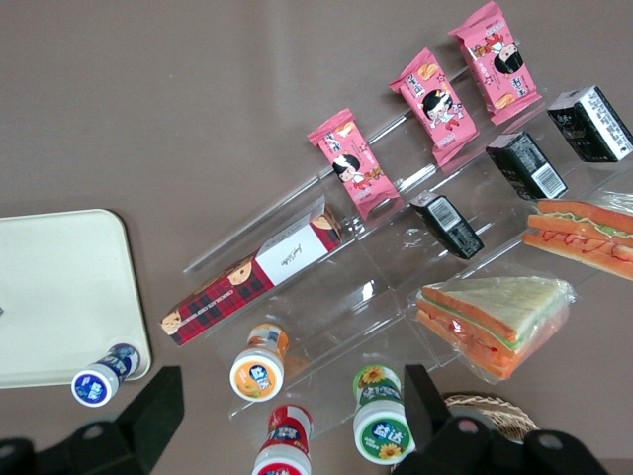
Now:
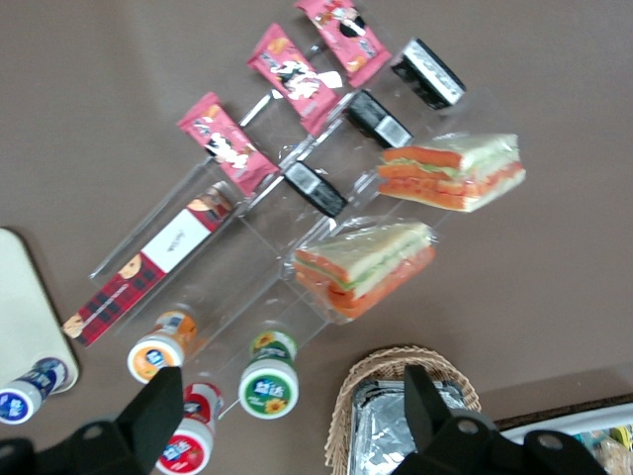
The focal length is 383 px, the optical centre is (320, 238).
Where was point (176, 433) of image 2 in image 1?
[276, 461]
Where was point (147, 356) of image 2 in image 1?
[251, 371]
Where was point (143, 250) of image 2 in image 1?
[257, 259]
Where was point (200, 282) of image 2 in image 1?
[289, 295]
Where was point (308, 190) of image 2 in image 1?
[446, 227]
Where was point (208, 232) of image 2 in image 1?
[325, 251]
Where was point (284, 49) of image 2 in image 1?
[433, 77]
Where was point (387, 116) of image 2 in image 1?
[545, 163]
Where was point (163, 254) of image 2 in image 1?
[276, 267]
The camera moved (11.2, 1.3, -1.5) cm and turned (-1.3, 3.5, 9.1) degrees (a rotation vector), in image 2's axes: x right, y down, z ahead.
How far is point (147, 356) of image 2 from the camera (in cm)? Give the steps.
Match in image 1: (251, 371)
Lens distortion: small
Without the rotation = (251, 371) rotated by (1.3, -3.5, -9.1) degrees = (249, 374)
Shift in x = 249 - 147 = 102 px
Pixels from centre = 249 - 320 = -71 px
Depth = (focal length · move right - pixels from centre · move ahead) / shift = (383 · 11.2 - (-71) · (-1.5)) / 102 = (4289.6 - 106.5) / 102 = 4183.1 / 102 = 41.0 cm
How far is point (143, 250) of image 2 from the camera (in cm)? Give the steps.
Match in image 1: (257, 259)
Lens distortion: small
Without the rotation = (257, 259) rotated by (1.3, -3.5, -9.1) degrees = (236, 262)
Shift in x = 236 - 143 = 93 px
Pixels from centre = 236 - 320 = -84 px
Depth = (focal length · move right - pixels from centre · move ahead) / shift = (383 · 11.2 - (-84) · (-1.5)) / 93 = (4289.6 - 126) / 93 = 4163.6 / 93 = 44.8 cm
